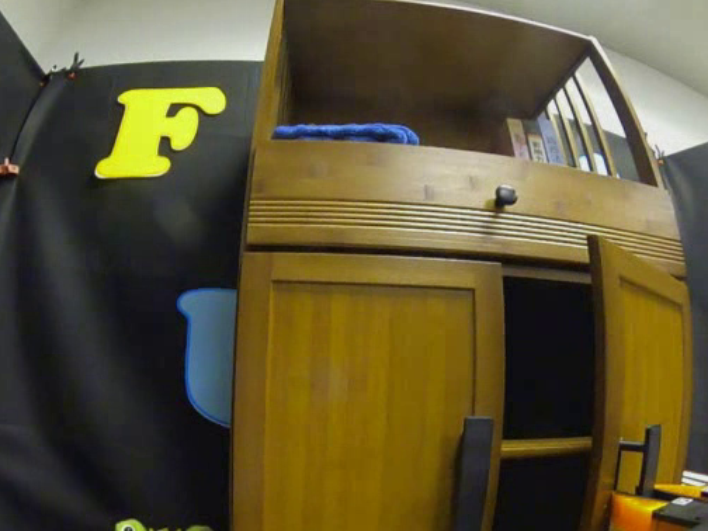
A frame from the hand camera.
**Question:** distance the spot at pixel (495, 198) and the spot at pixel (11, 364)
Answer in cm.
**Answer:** 95.1 cm

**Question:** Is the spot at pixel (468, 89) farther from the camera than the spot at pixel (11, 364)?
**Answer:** yes

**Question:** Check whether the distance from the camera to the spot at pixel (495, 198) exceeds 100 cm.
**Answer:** no

